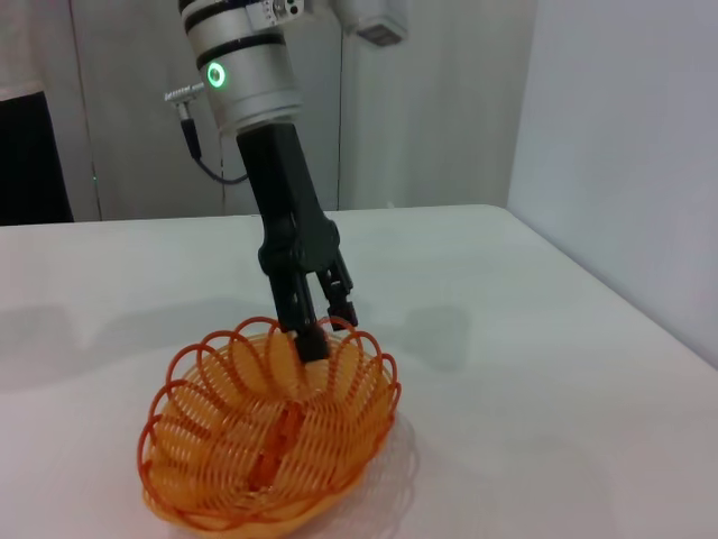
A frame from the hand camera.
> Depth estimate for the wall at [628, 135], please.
The depth is 66.5 cm.
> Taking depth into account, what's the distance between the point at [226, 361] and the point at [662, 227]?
roughly 41.8 cm
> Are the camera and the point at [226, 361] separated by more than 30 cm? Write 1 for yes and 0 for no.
1
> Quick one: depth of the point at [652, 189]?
It's about 63.9 cm away.
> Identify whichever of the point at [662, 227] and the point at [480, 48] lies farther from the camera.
the point at [480, 48]
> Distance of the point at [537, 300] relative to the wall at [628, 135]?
I get 18.3 cm.
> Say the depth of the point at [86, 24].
Looks like 170.7 cm.
